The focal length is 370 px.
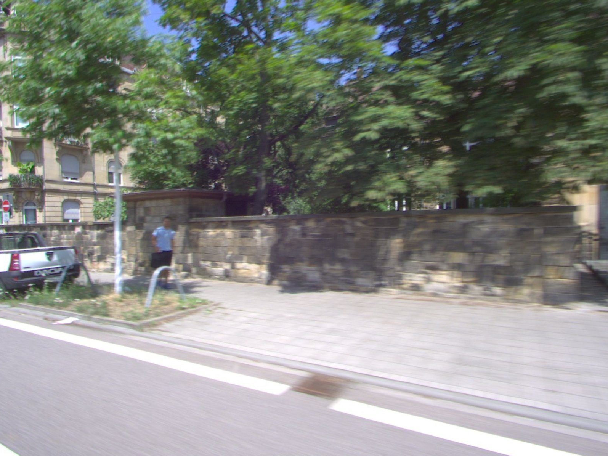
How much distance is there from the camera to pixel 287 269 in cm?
941

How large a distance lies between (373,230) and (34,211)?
31.9m

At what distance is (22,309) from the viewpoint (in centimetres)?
759

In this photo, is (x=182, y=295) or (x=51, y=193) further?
(x=51, y=193)

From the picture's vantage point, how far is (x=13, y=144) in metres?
28.2

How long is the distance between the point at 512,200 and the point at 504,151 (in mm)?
6616

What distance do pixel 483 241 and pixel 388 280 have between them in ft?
6.54

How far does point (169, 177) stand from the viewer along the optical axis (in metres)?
14.2

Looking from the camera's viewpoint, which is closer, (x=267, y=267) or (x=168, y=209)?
(x=267, y=267)

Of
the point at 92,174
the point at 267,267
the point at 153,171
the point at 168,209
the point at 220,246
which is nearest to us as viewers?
the point at 267,267

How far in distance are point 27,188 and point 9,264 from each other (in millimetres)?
25242

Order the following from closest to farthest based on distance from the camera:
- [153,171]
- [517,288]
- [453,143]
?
[517,288] < [453,143] < [153,171]

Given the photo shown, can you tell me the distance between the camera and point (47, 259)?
29.0 ft

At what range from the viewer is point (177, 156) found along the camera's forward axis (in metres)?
7.26

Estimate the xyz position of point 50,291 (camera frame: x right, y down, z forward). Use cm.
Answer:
(-571, 137, 821)

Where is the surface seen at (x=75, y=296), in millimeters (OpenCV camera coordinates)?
(-4945, 1415, 7903)

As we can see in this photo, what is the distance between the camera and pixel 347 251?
28.2 ft

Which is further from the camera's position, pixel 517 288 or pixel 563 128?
pixel 517 288

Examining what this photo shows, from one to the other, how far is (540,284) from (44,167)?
3416cm

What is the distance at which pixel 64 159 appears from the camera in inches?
1213

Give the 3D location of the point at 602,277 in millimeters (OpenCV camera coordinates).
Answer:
(7000, 1125, 9034)

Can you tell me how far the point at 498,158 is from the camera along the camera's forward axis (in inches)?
277

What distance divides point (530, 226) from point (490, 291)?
4.39ft
